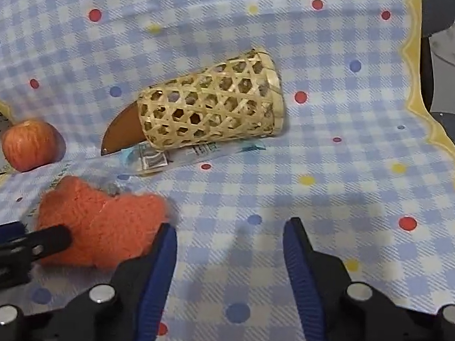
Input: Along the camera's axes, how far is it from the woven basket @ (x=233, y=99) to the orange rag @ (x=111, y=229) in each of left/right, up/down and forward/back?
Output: Left: 9.0 cm, down: 10.6 cm, back: 7.5 cm
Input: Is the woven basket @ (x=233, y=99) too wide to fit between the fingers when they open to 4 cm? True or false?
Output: True
